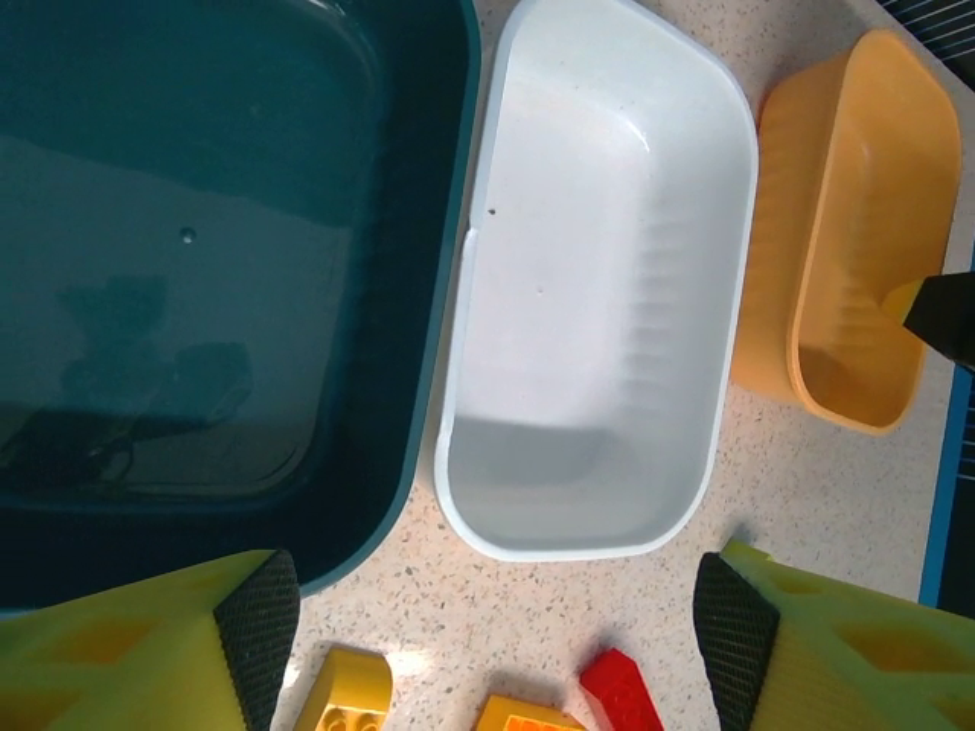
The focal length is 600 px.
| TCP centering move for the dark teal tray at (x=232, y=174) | 107 mm to the left and 34 mm up |
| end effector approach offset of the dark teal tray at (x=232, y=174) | 175 mm |
